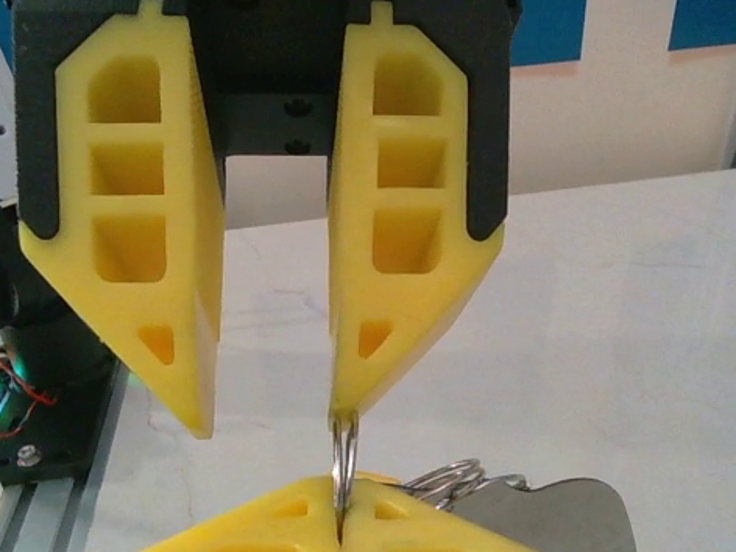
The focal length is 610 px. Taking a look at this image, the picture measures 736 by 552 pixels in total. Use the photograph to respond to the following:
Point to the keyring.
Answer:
[342,462]

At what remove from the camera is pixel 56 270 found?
86 mm

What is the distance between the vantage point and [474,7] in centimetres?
10.0

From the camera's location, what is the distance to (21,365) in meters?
0.387

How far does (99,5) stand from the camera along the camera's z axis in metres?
0.092

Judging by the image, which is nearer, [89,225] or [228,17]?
[89,225]

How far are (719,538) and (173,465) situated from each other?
292mm

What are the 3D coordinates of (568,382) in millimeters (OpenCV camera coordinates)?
(132, 71, 412)

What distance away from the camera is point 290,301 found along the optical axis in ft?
1.705

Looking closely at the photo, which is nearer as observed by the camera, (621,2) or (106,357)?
(106,357)

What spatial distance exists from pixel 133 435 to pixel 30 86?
33.4 centimetres

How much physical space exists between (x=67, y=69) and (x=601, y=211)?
0.634m

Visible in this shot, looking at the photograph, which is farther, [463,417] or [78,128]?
[463,417]

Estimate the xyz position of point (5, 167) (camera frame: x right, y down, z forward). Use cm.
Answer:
(-20.8, -6.2, 33.9)

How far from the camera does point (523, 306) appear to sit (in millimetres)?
497

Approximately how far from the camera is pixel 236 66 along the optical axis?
0.128 m

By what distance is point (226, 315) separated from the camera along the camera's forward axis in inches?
19.80
